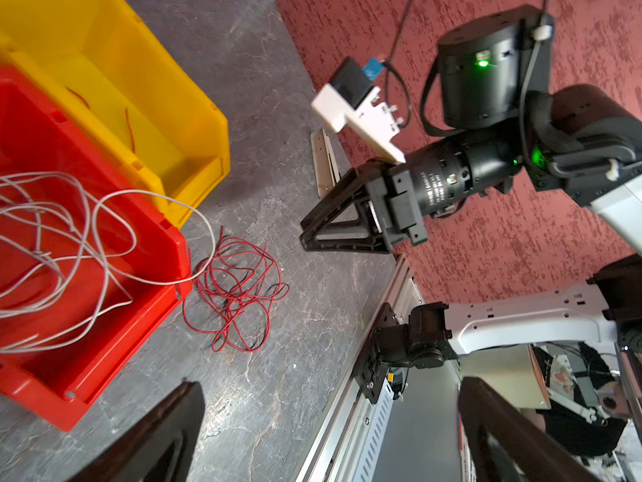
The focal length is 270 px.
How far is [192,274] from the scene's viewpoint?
0.989 ft

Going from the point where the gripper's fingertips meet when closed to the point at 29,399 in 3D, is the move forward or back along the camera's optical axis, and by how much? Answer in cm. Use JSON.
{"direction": "forward", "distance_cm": 4.8}

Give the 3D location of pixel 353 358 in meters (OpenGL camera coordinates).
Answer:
(0.056, -0.189, -0.468)

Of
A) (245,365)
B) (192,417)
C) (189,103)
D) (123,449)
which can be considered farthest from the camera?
(245,365)

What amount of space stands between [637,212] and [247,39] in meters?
0.603

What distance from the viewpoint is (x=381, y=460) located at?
43.6 cm

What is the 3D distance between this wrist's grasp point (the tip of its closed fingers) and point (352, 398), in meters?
0.388

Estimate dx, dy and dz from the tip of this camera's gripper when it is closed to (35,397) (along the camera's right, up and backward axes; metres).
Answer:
(-0.152, -0.026, -0.051)

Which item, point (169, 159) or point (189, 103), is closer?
point (189, 103)

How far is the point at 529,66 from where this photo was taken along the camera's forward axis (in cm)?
18.5

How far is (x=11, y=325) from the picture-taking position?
0.193m

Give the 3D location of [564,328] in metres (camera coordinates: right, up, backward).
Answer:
(0.316, -0.106, -0.339)

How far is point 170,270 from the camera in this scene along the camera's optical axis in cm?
23.8

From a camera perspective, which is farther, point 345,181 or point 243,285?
point 243,285

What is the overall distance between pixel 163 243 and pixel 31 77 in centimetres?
12.4

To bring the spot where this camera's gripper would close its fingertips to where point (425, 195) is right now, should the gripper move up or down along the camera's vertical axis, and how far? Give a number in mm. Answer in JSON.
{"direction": "up", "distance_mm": 86}

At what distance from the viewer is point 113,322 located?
0.213m

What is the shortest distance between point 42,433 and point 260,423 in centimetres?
18.2

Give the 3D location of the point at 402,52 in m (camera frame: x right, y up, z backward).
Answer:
(0.185, 0.402, -0.605)

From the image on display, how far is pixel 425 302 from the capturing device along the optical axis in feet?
2.624

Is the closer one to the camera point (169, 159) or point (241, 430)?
point (241, 430)

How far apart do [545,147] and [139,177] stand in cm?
31.3

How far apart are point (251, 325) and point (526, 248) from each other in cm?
65.7

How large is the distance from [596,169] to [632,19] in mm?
506

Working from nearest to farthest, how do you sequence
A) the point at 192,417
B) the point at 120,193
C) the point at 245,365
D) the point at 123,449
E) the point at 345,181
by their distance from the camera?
the point at 123,449, the point at 192,417, the point at 120,193, the point at 345,181, the point at 245,365

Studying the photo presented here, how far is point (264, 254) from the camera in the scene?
0.389 m

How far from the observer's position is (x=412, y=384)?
0.590 m
